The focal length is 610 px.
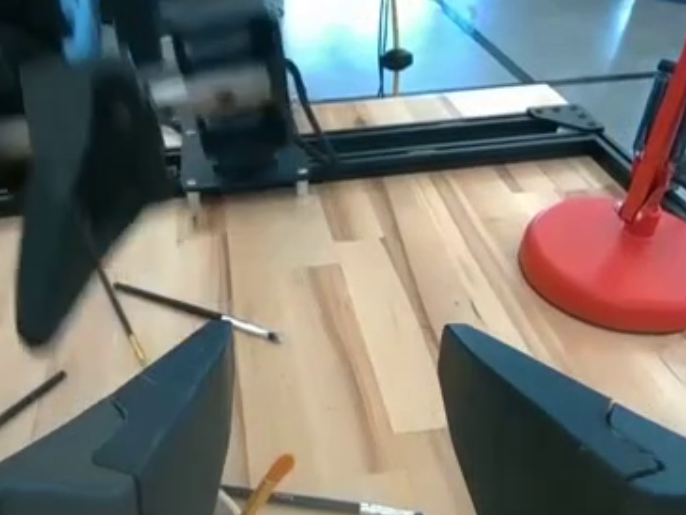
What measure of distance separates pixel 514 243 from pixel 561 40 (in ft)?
10.745

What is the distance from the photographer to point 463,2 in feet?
13.127

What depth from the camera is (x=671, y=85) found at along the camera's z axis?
0.420m

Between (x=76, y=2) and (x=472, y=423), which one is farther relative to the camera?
(x=76, y=2)

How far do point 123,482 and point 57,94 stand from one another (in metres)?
0.142

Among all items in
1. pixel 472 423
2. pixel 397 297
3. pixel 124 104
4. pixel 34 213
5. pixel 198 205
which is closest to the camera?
pixel 472 423

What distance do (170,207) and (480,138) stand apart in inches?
13.27

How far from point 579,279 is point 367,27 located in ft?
10.974

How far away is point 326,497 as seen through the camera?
0.347m

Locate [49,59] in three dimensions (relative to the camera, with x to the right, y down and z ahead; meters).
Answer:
(-0.083, -0.056, 0.168)

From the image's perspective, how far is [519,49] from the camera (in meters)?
3.338

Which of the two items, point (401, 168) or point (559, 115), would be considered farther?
point (559, 115)

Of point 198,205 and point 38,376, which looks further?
point 198,205

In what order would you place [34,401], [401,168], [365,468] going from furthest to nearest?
1. [401,168]
2. [34,401]
3. [365,468]

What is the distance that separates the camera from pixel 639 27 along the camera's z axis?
3616 millimetres

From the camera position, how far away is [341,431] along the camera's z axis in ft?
1.258

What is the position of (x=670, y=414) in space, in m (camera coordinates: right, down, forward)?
(0.208, 0.101, 0.404)

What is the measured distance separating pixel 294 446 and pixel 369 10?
3.779 metres

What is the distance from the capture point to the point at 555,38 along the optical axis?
3462mm

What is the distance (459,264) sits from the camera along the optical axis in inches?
20.46

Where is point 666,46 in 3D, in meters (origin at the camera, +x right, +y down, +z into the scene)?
(1.682, -1.104, 3.376)

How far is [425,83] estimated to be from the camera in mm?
2988
